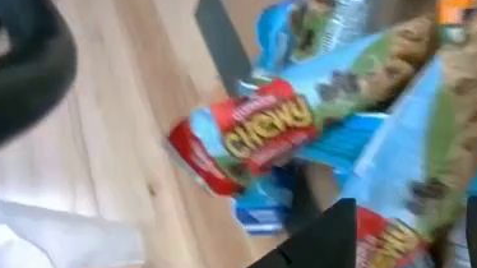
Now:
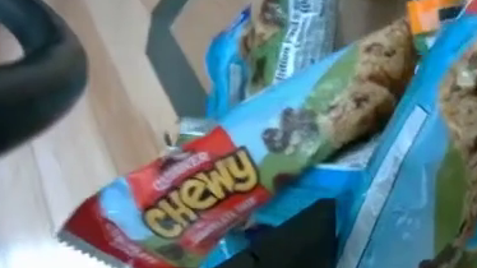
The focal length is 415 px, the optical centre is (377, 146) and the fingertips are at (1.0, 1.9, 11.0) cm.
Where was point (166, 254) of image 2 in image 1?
[231, 171]
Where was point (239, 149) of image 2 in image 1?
[298, 96]
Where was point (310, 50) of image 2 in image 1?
[353, 28]
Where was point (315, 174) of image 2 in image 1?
[354, 120]
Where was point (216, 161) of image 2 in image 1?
[280, 103]
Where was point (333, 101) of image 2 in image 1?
[371, 69]
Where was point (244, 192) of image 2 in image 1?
[300, 128]
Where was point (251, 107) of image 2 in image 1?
[307, 66]
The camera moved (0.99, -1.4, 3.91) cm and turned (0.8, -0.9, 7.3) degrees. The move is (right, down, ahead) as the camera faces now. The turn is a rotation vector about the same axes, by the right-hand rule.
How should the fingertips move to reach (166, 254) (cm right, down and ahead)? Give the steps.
Same point in image 1: (231, 171)
Lens distortion: small
Corrected for the turn = (231, 171) rotated by (-0.8, 0.9, -7.3) degrees = (243, 195)
Parallax in x = 243 - 166 = 77 px
Pixels from centre = 243 - 377 = -134 px
Depth = (focal length * move right - pixels from centre * move ahead) / parallax = (415 * 0.99 - (-134) * 3.91) / 77 = (410.85 - (-523.94)) / 77 = 934.79 / 77 = 12.1 cm
Right of the camera = (x - centre x) * depth / focal length = (166 - 377) * 12.1 / 415 = -6.2 cm
Down from the camera = (y - centre y) * depth / focal length = (254 - 146) * 12.1 / 415 = 3.1 cm
From the fingertips = (right, down, depth) - fingertips = (-6.2, 3.1, 12.1) - (1.0, 1.9, 11.0) = (-7.2, 1.2, 1.1) cm
Between the fingers? no
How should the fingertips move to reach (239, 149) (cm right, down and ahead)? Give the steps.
Same point in image 1: (298, 96)
Lens distortion: small
Corrected for the turn = (298, 96) rotated by (-0.8, 0.9, -7.3) degrees = (300, 112)
Parallax in x = 300 - 239 = 61 px
Pixels from centre = 300 - 377 = -77 px
Depth = (focal length * move right - pixels from centre * move ahead) / parallax = (415 * 0.99 - (-77) * 3.91) / 61 = (410.85 - (-301.07)) / 61 = 711.92 / 61 = 11.7 cm
Right of the camera = (x - centre x) * depth / focal length = (239 - 377) * 11.7 / 415 = -3.9 cm
Down from the camera = (y - centre y) * depth / focal length = (149 - 146) * 11.7 / 415 = 0.1 cm
From the fingertips = (right, down, depth) - fingertips = (-3.9, 0.1, 11.7) - (1.0, 1.9, 11.0) = (-4.9, -1.8, 0.7) cm
Between the fingers? maybe
